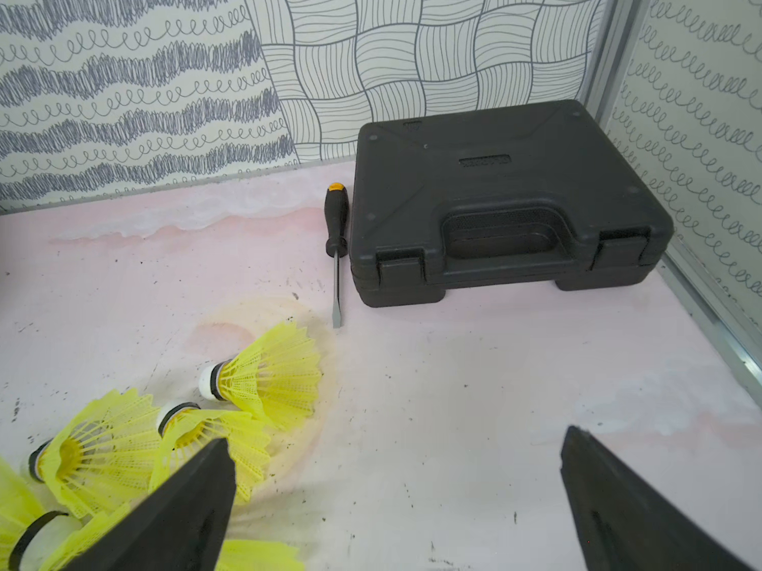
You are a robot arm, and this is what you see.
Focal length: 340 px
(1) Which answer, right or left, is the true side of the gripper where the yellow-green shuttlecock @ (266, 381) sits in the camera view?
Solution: Left
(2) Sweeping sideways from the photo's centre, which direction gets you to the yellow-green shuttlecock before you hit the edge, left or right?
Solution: Left
